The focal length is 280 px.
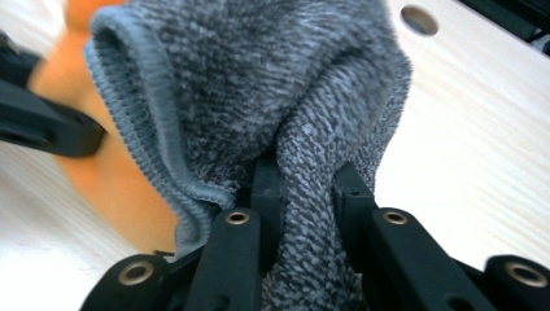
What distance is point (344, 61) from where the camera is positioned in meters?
0.087

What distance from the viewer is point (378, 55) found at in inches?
3.53

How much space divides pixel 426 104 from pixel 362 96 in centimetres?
22.4

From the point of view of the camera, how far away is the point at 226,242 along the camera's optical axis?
0.062 m

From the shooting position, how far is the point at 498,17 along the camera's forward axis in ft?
3.385

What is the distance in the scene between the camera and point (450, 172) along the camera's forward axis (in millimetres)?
247

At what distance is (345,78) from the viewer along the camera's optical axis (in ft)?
0.286

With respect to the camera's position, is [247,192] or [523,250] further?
[523,250]

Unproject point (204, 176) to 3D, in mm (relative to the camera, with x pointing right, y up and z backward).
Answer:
(-23, -7, -91)

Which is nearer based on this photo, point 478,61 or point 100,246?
point 100,246

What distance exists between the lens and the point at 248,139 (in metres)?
0.088

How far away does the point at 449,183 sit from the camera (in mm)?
243

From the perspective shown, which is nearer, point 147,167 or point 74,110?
point 147,167

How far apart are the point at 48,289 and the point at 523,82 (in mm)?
479

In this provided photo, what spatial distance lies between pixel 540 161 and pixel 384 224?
1.043ft

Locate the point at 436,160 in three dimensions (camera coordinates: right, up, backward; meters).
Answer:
(0.144, -0.004, -0.250)

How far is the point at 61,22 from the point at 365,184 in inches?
10.68

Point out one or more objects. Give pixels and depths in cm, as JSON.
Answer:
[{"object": "stretchy grey sock", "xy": [273, 83], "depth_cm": 9.8}]
